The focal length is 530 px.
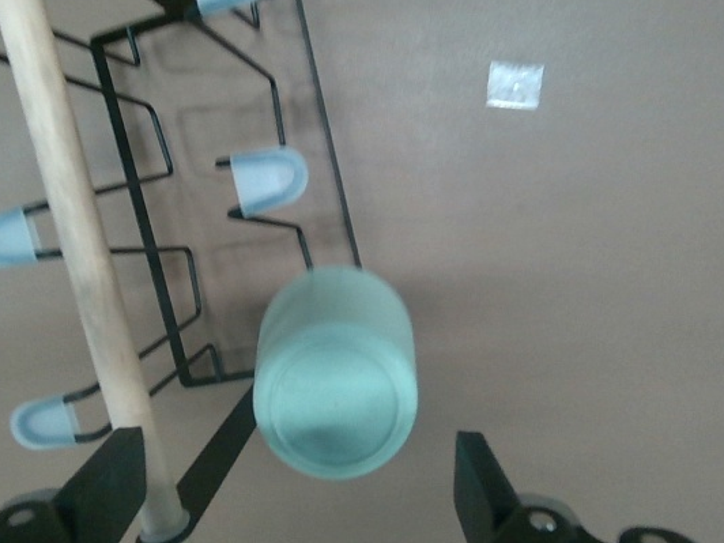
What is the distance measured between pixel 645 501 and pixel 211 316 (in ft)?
0.990

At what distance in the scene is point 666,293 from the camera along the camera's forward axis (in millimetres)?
320

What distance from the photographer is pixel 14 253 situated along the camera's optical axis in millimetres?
187

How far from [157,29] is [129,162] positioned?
0.084m

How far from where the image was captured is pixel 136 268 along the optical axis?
342mm

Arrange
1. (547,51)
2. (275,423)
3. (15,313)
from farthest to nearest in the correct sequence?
(15,313) > (547,51) > (275,423)

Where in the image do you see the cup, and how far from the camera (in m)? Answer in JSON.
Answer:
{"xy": [336, 379], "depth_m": 0.177}

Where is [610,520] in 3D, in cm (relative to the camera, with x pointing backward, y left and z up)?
(-34.8, -15.9, -16.0)

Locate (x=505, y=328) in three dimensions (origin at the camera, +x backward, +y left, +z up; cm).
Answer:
(-33.1, -8.8, -3.5)

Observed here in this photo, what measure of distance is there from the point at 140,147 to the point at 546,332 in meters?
0.280

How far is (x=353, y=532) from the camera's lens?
0.363 metres

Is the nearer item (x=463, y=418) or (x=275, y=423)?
(x=275, y=423)

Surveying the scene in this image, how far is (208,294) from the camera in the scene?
0.342 metres

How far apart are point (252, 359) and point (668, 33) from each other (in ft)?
1.034

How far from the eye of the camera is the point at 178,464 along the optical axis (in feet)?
1.198

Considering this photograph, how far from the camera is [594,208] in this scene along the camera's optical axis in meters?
0.315

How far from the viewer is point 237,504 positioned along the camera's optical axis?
1.201 ft

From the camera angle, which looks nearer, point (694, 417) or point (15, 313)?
point (694, 417)
